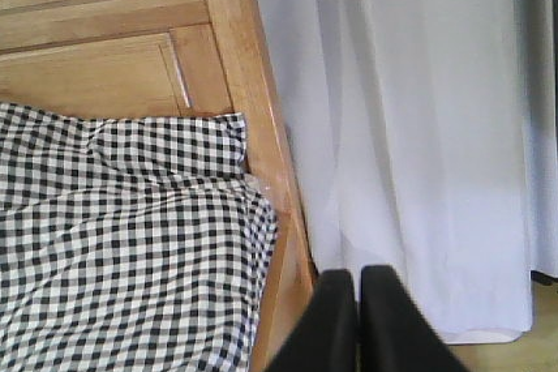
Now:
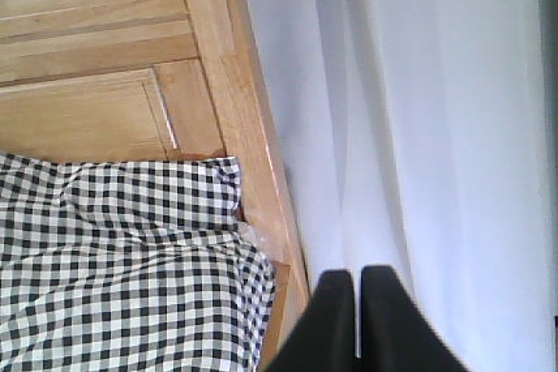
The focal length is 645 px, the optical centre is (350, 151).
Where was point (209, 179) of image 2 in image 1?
[218, 133]
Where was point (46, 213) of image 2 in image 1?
[75, 159]
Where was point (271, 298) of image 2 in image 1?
[274, 237]
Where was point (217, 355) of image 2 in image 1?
[229, 272]
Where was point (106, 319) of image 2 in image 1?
[132, 244]
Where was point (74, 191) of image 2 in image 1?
[99, 142]
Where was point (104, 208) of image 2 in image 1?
[126, 157]
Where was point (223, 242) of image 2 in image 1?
[232, 187]
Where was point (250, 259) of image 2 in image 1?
[256, 203]
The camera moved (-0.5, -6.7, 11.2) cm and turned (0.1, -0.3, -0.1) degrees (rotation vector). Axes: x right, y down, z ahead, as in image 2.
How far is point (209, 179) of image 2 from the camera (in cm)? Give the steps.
In image 1: (218, 133)
Lens distortion: small
Without the rotation = (218, 133) rotated by (-0.1, 0.3, 0.1) degrees = (222, 134)
Shift in y = 134 − 179 = -45 px
Pixels from centre = 134 − 151 = -17 px
Depth = (focal length × move down − pixels from centre × move ahead) / shift = (645 × (-6.7) − (-17) × 11.2) / (-45) = (-4321.5 − (-190.4)) / (-45) = -4131.1 / (-45) = 91.8 cm
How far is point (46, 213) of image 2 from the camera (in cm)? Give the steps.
In image 1: (75, 159)
Lens distortion: small
Without the rotation = (75, 159) rotated by (-0.1, 0.3, 0.1) degrees = (79, 160)
Shift in y = 160 − 213 = -53 px
Pixels from centre = 160 − 151 = 9 px
Depth = (focal length × move down − pixels from centre × move ahead) / shift = (645 × (-6.7) − 9 × 11.2) / (-53) = (-4321.5 − 100.8) / (-53) = -4422.3 / (-53) = 83.4 cm
